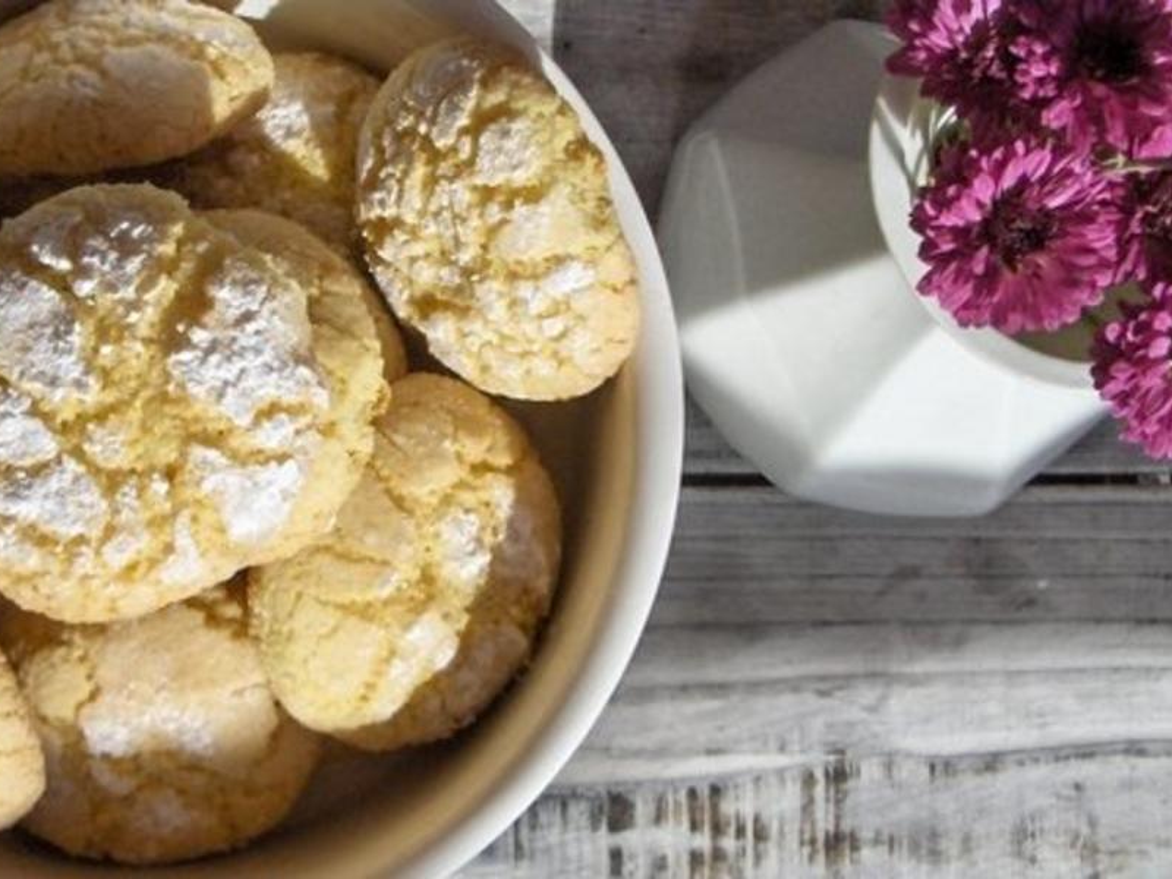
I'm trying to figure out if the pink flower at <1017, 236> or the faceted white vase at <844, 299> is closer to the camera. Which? pink flower
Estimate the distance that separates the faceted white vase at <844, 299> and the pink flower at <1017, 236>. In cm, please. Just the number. 9.0
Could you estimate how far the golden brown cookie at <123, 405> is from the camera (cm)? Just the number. 43.2
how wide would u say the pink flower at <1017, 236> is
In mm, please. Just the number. 27
